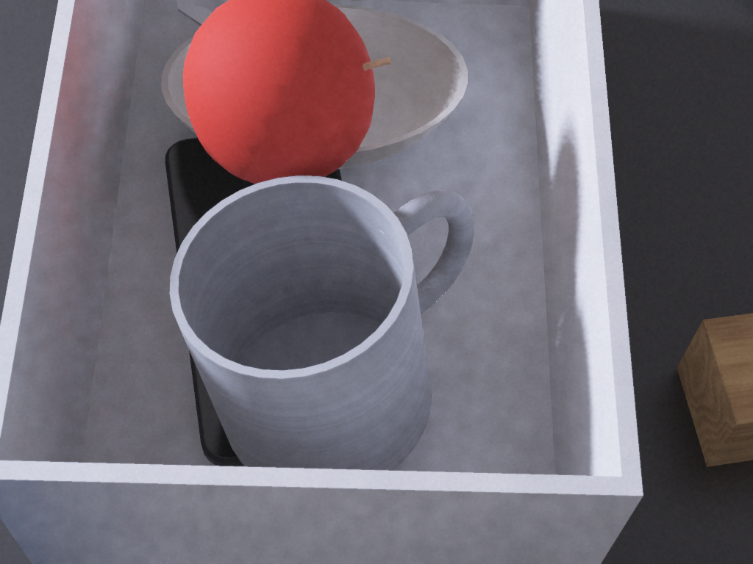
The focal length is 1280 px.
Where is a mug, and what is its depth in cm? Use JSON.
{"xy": [310, 308], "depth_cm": 52.3}
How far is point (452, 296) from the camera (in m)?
0.550
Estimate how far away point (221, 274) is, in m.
0.475
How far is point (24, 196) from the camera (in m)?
0.430
